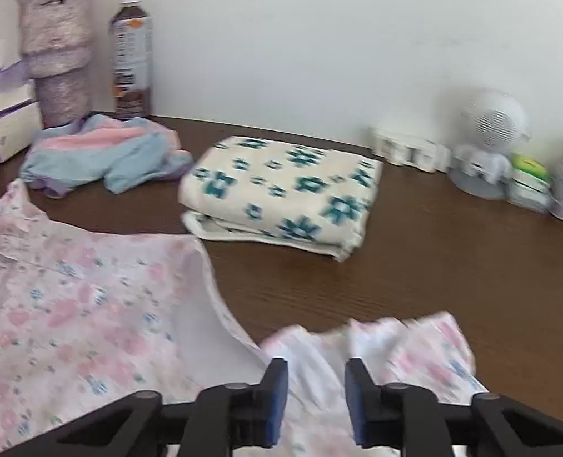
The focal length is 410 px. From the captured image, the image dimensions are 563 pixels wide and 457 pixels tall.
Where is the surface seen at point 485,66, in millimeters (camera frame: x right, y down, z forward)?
(261, -219, 470)

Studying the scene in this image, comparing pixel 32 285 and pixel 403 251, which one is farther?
pixel 403 251

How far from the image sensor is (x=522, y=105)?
0.476m

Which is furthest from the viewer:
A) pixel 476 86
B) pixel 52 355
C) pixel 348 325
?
pixel 476 86

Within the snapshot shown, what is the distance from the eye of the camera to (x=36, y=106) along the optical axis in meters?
0.543

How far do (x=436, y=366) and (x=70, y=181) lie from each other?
1.391ft

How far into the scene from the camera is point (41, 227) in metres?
0.360

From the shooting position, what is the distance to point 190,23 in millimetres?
565

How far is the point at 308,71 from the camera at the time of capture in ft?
1.825

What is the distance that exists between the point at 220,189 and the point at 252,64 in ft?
0.957

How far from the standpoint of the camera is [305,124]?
1.971 ft

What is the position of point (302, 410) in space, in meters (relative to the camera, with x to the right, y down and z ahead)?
(0.011, 0.108, 0.231)

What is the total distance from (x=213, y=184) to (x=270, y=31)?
297 millimetres

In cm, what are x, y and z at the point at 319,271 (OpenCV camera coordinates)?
(3.2, 3.6, 35.1)

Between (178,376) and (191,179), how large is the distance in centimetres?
18.4

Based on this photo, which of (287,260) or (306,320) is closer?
(306,320)

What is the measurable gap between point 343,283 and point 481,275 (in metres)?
0.138

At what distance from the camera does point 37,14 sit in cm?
49.8

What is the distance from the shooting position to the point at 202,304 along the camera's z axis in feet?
0.993

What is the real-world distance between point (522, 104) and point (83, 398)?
0.585 metres

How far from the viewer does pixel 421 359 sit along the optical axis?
250mm

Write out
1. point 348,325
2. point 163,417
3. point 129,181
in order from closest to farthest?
point 163,417
point 348,325
point 129,181

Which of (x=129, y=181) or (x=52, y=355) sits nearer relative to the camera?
(x=52, y=355)
